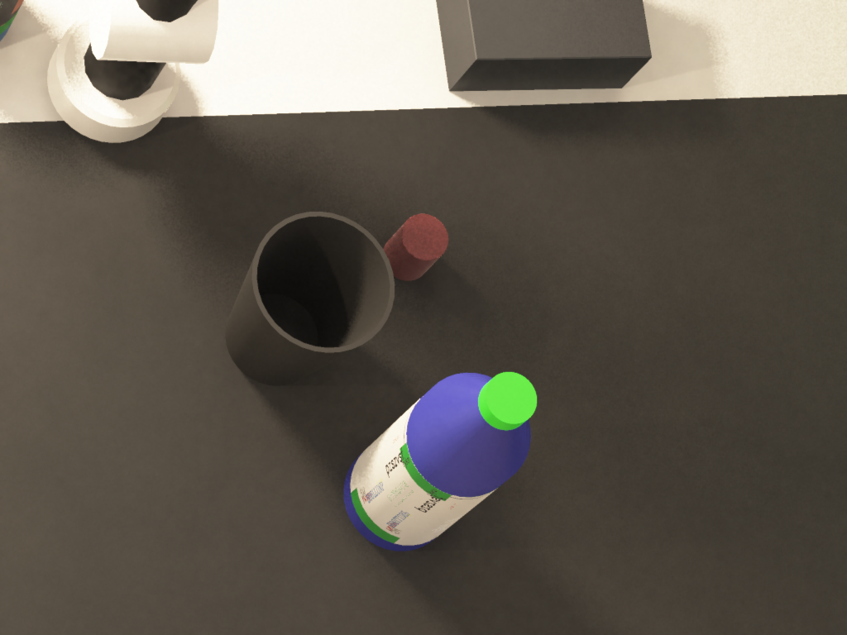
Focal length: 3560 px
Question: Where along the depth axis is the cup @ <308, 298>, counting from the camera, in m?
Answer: Looks like 2.17 m.

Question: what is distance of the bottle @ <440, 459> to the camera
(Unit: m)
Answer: That's 2.01 m.

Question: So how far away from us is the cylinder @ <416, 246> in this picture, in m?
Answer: 2.18 m or so.

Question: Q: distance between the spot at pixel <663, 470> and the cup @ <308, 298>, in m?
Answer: Roughly 0.25 m.

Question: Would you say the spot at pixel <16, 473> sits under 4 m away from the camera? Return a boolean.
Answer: true

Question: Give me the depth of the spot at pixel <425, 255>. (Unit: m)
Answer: Approximately 2.18 m.

